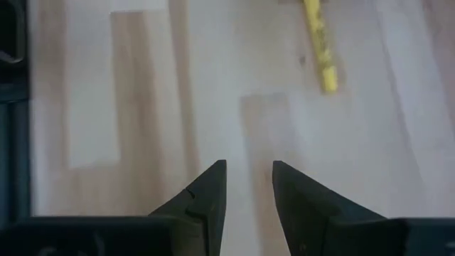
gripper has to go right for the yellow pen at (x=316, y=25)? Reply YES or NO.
YES
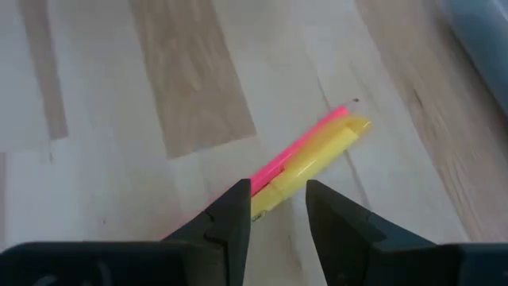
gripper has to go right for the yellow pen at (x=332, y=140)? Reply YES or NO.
YES
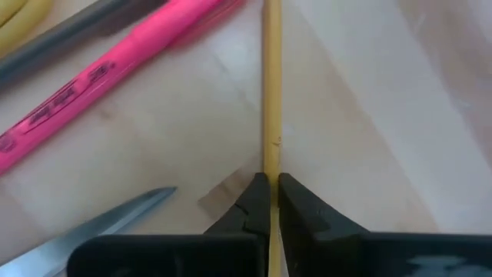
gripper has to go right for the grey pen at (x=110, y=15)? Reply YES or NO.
NO
